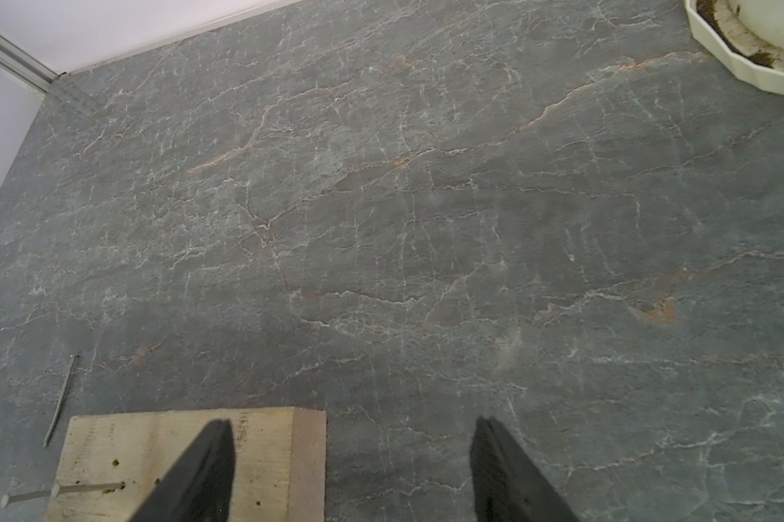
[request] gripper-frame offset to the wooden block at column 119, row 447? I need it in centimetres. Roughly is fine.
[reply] Left 16 cm, down 19 cm, forward 13 cm.
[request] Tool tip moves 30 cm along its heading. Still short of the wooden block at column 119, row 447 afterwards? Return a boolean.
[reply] False
